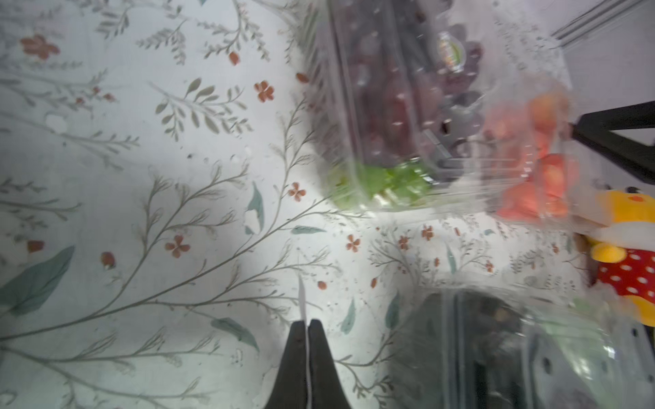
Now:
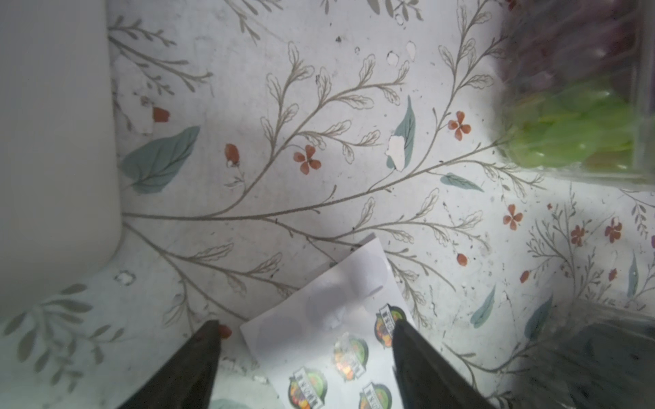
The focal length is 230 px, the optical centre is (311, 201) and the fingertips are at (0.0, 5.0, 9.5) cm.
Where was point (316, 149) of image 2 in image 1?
[183, 236]
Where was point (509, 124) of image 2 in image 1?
[329, 183]
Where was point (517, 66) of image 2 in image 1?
[324, 146]
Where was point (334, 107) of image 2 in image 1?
[194, 203]
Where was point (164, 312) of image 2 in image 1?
out of view
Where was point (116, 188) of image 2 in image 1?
out of view
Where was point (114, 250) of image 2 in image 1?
out of view
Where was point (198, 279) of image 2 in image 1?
[85, 374]
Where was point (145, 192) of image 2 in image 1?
[23, 312]
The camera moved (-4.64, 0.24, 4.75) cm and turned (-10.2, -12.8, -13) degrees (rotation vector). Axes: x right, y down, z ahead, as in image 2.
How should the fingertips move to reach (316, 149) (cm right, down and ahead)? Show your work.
Match in image 1: (183, 236)
Lens distortion: small
Without the rotation = (183, 236) rotated by (10.2, 12.8, 13) degrees = (244, 172)
Parallax in x = 244 − 316 = -72 px
Pixels from centre = 244 − 311 = -67 px
Depth = (focal length × move right − pixels from centre × move ahead) ÷ parallax = (230 × (-4.64) − (-67) × 4.75) ÷ (-72) = (-1067.2 − (-318.25)) ÷ (-72) = -748.95 ÷ (-72) = 10.4 cm
Right of the camera ≈ 0.2 cm
Down from the camera ≈ -2.2 cm
From the fingertips = (right, down, depth) − fingertips = (0.2, -2.2, 10.4) − (0.0, 5.0, 9.5) = (0.2, -7.2, 0.9) cm
Would closing now pinch that exact spot? no
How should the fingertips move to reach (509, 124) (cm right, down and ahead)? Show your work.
Match in image 1: (329, 183)
Lens distortion: small
Without the rotation = (329, 183) rotated by (10.2, 12.8, 13) degrees = (392, 150)
Parallax in x = 392 − 509 = -117 px
Pixels from centre = 392 − 311 = 81 px
Depth = (focal length × move right − pixels from centre × move ahead) ÷ parallax = (230 × (-4.64) − 81 × 4.75) ÷ (-117) = (-1067.2 − 384.75) ÷ (-117) = -1451.95 ÷ (-117) = 12.4 cm
Right of the camera ≈ 10.7 cm
Down from the camera ≈ -4.0 cm
From the fingertips = (right, down, depth) − fingertips = (10.7, -4.0, 12.4) − (0.0, 5.0, 9.5) = (10.7, -9.0, 2.9) cm
Would closing now pinch that exact spot? no
